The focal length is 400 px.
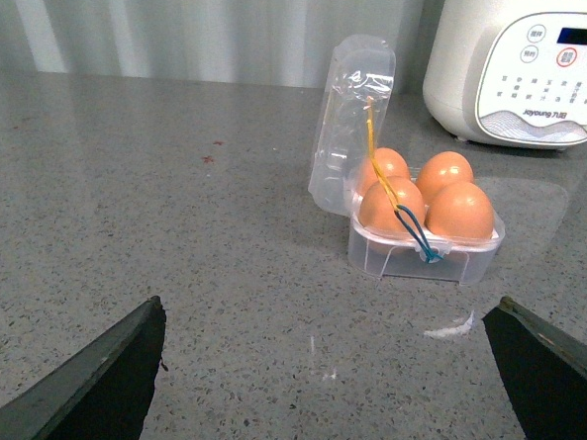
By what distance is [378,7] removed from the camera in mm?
649

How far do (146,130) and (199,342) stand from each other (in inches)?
13.87

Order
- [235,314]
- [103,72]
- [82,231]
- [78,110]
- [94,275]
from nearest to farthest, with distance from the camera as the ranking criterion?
[235,314]
[94,275]
[82,231]
[78,110]
[103,72]

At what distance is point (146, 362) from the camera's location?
0.286 ft

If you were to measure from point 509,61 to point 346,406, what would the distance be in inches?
15.66

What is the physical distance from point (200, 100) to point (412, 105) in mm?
344

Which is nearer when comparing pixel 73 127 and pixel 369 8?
pixel 73 127

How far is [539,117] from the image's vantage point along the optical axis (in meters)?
0.43

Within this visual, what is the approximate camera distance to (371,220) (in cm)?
25.6

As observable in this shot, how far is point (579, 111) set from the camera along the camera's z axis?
1.409 ft

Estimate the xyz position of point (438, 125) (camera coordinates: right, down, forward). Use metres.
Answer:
(0.205, -0.135, 0.565)

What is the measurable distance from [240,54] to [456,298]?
0.59 meters

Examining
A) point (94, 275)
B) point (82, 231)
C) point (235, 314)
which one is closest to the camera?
point (235, 314)

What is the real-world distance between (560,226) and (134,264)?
34.7 cm

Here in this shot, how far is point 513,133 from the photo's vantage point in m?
0.45

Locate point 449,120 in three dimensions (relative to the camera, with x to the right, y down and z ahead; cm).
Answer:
(19.3, -12.3, 49.1)

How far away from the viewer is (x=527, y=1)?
39.2cm

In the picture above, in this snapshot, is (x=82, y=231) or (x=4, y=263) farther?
(x=82, y=231)

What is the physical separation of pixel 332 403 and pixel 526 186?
33.7cm

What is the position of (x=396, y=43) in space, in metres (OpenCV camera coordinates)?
(0.175, -0.301, 0.675)

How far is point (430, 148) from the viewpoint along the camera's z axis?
48.1 centimetres

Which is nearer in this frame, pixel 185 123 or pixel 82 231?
pixel 82 231

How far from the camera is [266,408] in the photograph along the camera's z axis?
18.0 centimetres
